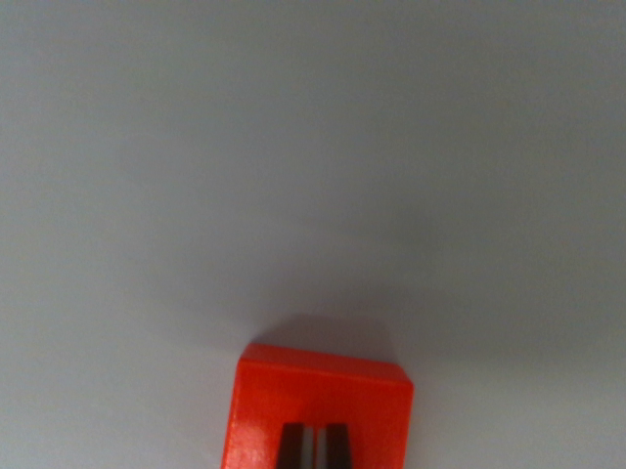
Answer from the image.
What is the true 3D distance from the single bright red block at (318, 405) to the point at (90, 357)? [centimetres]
7 centimetres.
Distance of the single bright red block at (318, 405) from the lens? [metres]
0.15 metres.
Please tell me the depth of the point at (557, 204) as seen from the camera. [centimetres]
17 centimetres.
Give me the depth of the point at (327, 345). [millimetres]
166 millimetres.
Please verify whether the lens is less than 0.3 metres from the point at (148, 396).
Yes.
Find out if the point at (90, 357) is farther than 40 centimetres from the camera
No.
